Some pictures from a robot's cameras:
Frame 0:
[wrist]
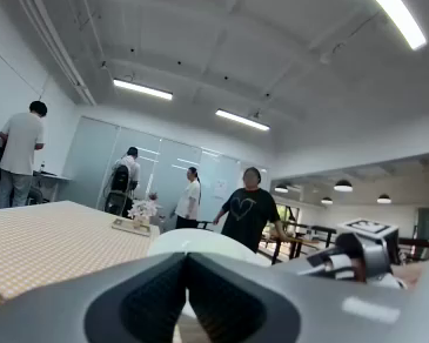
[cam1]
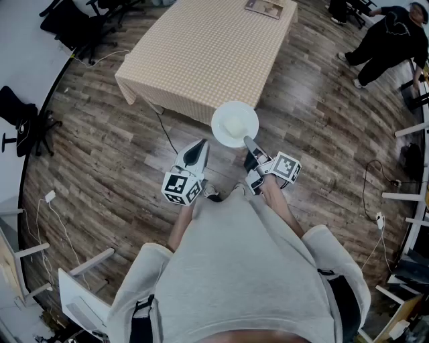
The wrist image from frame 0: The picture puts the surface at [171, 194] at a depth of 3.9 metres.
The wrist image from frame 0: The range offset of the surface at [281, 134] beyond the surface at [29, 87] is 3.3 metres.
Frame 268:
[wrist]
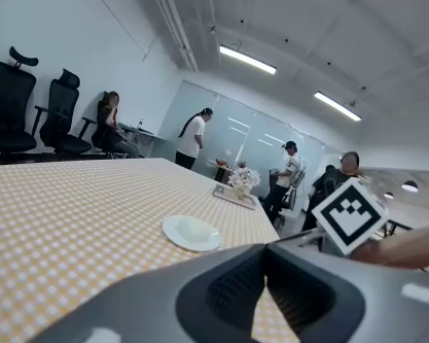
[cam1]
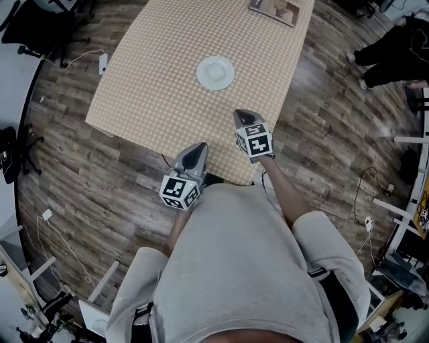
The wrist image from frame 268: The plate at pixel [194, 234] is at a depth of 0.4 metres.
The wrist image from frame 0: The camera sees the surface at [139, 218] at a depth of 1.2 metres.
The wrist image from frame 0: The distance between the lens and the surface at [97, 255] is 0.5 metres.
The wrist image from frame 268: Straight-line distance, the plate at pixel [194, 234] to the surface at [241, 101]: 3.7 metres.
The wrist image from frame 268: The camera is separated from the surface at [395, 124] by 2.0 metres.
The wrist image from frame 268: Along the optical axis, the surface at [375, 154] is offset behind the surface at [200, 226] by 2.1 metres.
